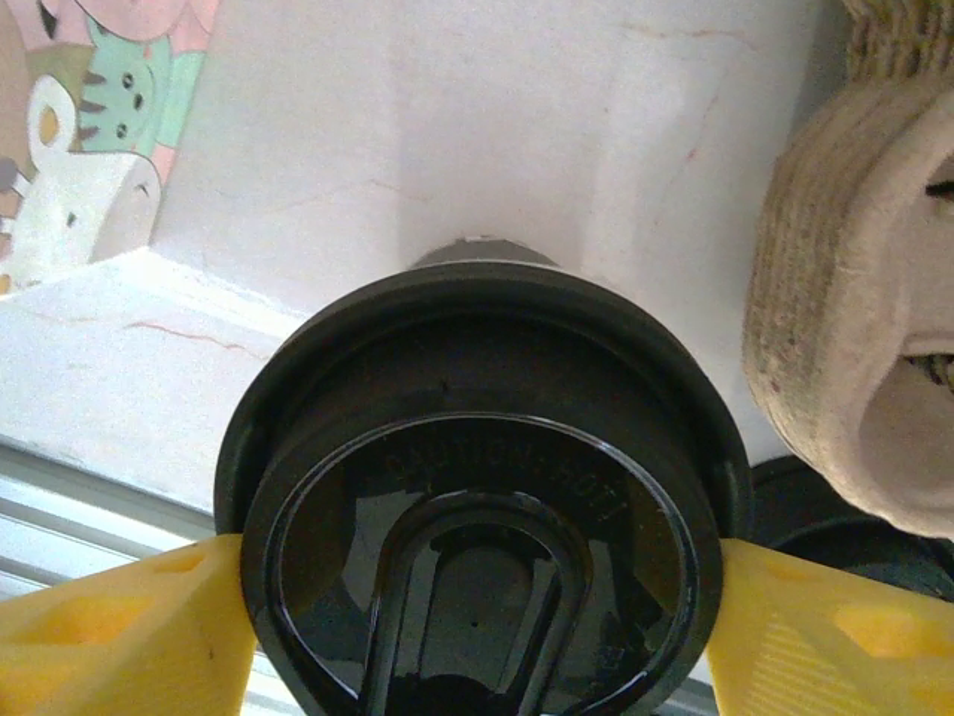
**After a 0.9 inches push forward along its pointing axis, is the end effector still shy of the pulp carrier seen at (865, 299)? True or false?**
True.

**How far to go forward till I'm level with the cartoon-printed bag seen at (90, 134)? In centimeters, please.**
8.3 centimeters.

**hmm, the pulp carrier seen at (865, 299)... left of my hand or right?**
Right.

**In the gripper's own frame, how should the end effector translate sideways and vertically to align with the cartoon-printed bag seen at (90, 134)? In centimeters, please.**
Left by 9.7 centimeters; up by 5.7 centimeters.

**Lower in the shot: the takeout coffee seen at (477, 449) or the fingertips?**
The fingertips.

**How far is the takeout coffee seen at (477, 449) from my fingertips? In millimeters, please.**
26 millimeters.

